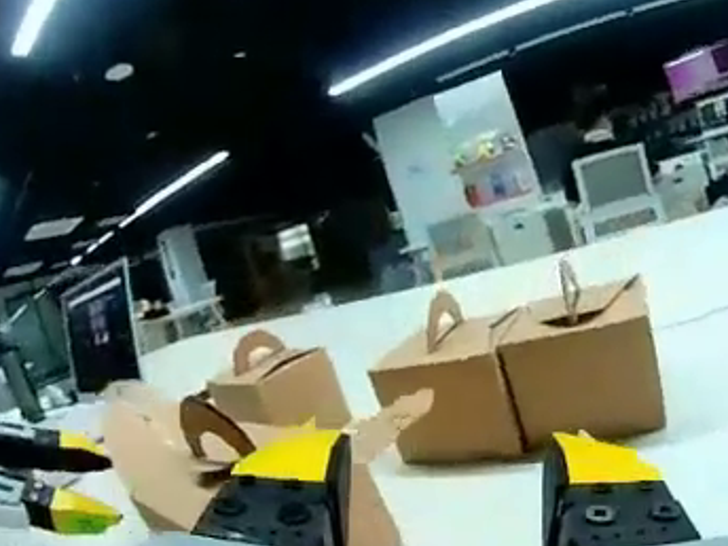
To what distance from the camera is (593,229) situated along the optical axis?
7.641ft

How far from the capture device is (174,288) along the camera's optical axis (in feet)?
17.378

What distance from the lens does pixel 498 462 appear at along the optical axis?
0.907 ft

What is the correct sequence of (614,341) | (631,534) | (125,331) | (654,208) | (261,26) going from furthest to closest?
(261,26), (654,208), (125,331), (614,341), (631,534)

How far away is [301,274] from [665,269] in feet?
15.247

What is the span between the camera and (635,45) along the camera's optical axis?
374.2 cm

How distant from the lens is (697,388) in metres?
0.244

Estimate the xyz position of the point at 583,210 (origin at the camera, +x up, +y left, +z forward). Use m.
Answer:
(0.349, -1.257, 2.342)

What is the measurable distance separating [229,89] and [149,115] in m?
0.809

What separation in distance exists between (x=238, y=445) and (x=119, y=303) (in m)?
0.637

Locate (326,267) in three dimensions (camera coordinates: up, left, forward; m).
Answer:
(0.055, 0.413, 4.967)

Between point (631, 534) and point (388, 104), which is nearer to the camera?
point (631, 534)

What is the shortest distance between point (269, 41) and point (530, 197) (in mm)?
2619

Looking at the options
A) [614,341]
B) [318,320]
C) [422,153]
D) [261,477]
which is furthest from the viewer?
[422,153]

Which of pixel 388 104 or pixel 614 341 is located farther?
pixel 388 104

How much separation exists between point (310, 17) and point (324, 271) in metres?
2.799

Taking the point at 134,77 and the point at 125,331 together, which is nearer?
the point at 125,331

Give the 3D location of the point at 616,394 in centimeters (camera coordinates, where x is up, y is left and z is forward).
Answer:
(-7.9, -15.1, 23.5)

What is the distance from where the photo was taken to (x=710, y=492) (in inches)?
6.05

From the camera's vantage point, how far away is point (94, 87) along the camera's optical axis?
2821 millimetres

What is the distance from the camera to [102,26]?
7.028ft

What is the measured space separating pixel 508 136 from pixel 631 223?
1895 millimetres

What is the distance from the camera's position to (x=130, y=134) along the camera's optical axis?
12.628 feet
